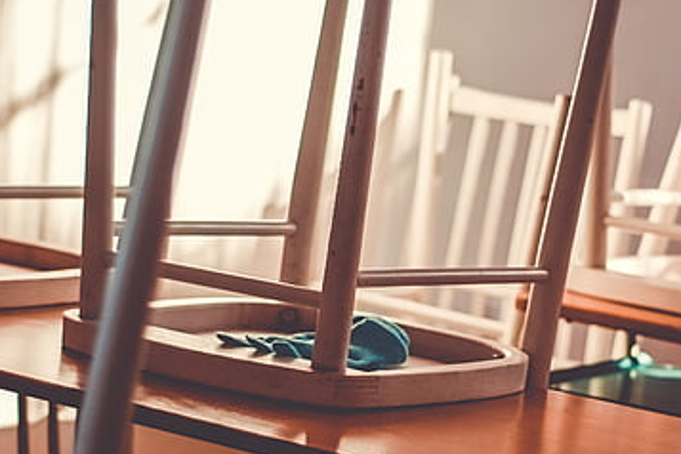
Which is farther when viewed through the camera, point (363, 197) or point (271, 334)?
point (271, 334)

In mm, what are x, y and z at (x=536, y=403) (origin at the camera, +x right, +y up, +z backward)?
(202, -182, -1870)

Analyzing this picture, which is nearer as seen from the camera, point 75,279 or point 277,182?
point 75,279

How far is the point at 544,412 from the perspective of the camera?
1.82 meters

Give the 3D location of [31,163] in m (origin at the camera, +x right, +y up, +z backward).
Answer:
(-0.45, 0.09, -2.66)

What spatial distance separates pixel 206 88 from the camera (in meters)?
2.92

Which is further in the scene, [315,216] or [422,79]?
[422,79]

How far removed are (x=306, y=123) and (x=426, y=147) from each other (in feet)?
3.49

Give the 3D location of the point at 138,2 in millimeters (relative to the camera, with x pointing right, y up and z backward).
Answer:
(-303, 336, -2762)

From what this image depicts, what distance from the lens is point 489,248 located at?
3.09m

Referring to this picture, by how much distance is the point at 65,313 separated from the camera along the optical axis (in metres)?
1.92

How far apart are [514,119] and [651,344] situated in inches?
43.4

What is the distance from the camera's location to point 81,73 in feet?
8.86

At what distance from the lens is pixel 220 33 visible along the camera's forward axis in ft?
9.56

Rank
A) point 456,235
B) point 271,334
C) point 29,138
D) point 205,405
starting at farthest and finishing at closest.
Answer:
1. point 456,235
2. point 29,138
3. point 271,334
4. point 205,405

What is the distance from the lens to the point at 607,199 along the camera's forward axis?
2.78 m

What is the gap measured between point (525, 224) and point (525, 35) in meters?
0.51

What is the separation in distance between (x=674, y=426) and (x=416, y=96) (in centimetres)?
156

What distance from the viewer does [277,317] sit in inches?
81.4

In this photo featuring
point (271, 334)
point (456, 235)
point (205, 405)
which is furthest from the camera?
point (456, 235)

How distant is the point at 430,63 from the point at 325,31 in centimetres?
108

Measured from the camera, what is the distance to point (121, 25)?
2.75 meters

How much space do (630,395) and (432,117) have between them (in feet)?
2.96
